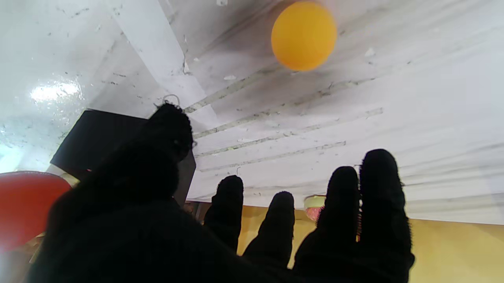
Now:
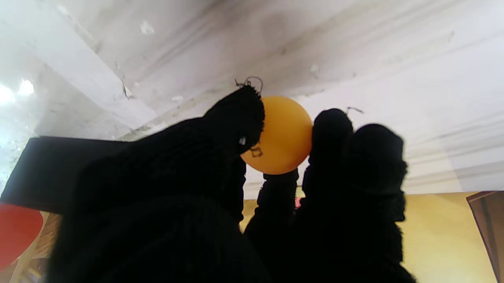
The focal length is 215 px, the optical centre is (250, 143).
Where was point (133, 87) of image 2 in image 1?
[192, 62]
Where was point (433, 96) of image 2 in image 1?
[487, 96]
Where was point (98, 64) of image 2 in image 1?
[168, 35]
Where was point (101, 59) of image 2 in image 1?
[172, 30]
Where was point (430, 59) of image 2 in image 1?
[490, 51]
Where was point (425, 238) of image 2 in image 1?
[459, 273]
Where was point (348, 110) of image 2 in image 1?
[395, 104]
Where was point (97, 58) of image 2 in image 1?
[169, 29]
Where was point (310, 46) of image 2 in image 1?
[370, 27]
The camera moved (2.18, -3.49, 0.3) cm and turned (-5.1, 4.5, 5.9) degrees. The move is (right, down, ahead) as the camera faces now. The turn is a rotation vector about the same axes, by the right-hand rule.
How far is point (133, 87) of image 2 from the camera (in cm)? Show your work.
Same point in image 1: (192, 62)
Lens distortion: small
Without the rotation = (192, 62) rotated by (5.1, -4.5, -5.9) degrees = (161, 45)
Disparity in y = 45 - 87 = -42 px
Pixels from centre = 45 - 143 = -98 px
Depth = (focal length · move down - pixels from centre · move ahead) / disparity = (215 · (-3.49) - (-98) · 0.3) / (-42) = (-750.35 - (-29.4)) / (-42) = -720.95 / (-42) = 17.2 cm
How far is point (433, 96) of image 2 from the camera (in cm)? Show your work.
Same point in image 1: (487, 96)
Lens distortion: too large to triangulate
Estimated depth ≈ 18.2 cm
